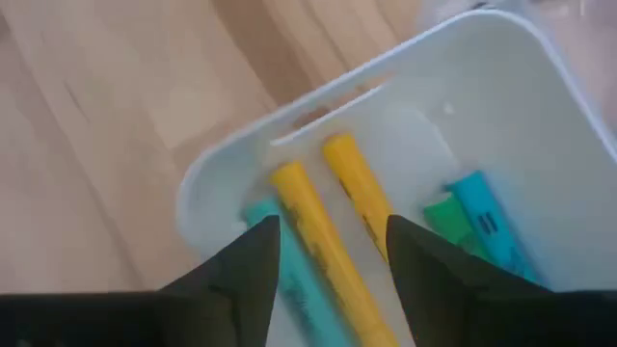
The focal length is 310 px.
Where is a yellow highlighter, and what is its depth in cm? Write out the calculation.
Pixel: (315, 227)
Edge pixels: (319, 266), (345, 252)
Span in pixels = sqrt((345 - 319)^2 + (266 - 252)^2) = 30 px
True span ≈ 1.5 cm
Depth = focal length * true span / span in pixels = 310 * 1.5 / 30 = 15.5 cm
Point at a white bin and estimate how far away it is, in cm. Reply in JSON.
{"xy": [455, 106], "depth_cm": 16.0}
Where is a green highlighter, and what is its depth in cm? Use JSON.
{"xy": [444, 212], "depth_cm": 16.0}
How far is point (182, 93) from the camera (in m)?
0.18
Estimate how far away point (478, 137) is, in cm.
15.5
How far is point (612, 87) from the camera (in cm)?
19.3
